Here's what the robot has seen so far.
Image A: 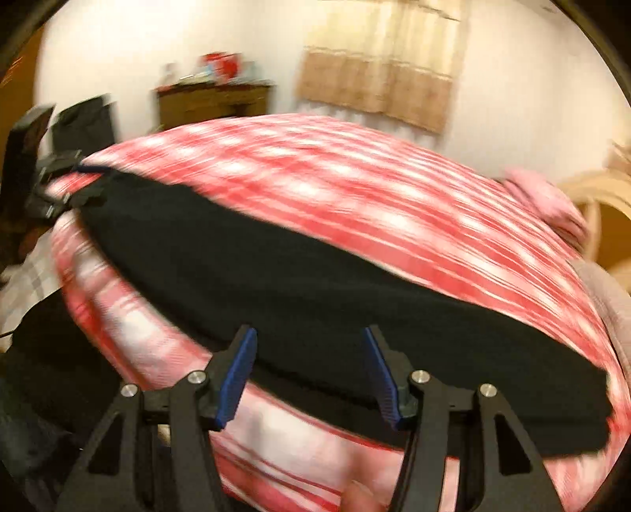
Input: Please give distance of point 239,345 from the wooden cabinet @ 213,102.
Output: 231.6 cm
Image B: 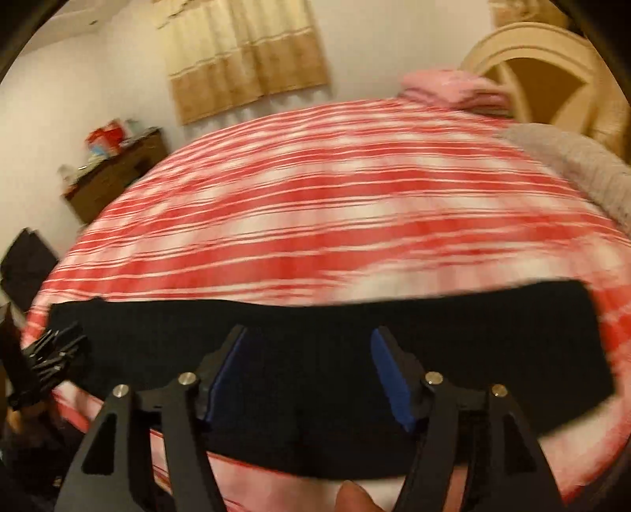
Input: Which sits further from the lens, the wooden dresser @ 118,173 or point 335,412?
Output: the wooden dresser @ 118,173
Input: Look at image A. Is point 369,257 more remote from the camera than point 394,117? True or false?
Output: false
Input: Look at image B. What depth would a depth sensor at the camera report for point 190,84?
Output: 166.9 cm
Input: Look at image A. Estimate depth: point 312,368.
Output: 15.9 cm
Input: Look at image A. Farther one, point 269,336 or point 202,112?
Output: point 202,112
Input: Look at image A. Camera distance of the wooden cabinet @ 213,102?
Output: 166.2 cm
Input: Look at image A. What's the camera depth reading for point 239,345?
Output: 9.6 cm
